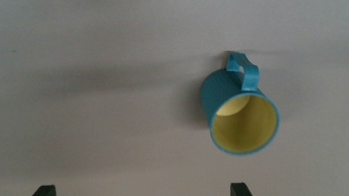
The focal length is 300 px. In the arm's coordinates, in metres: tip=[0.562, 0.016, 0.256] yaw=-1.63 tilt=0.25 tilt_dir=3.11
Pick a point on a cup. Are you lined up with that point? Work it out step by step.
Cup: at (238, 112)
Spot straight below the gripper: (153, 55)
Gap right in the picture ≈ 0.125 m
Gap up in the picture ≈ -0.089 m
Picture right, in the arm's axes = (cos(yaw), sin(yaw)) = (cos(-1.63), sin(-1.63)) = (-0.059, -0.998)
Picture up, in the arm's axes = (-sin(yaw), cos(yaw)) = (0.998, -0.059)
Move = gap right * picture right + gap up * picture up = 0.125 * (-0.059, -0.998) + (-0.089) * (0.998, -0.059) = (-0.096, -0.119) m
New position = tip + move = (0.562, 0.016) + (-0.096, -0.119) = (0.466, -0.103) m
Length of the move = sqrt((-0.096)^2 + (-0.119)^2) = 0.153 m
Lined up (within 0.02 m)? 0.153 >= 0.02, so no
